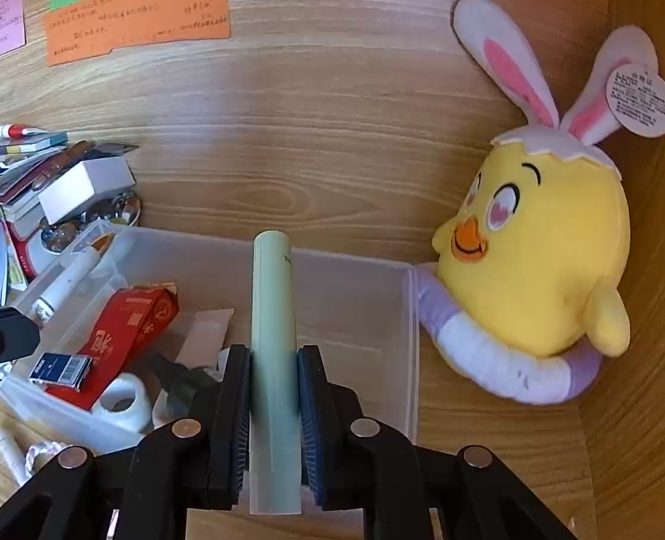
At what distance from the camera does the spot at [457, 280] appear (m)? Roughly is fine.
approximately 0.22m
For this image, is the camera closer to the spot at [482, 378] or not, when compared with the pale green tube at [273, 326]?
no
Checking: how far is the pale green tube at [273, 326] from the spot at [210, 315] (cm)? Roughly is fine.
approximately 18cm
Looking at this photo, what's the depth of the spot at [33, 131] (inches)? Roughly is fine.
approximately 11in
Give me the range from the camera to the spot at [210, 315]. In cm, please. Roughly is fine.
approximately 28cm
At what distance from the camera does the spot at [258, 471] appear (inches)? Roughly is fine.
approximately 4in
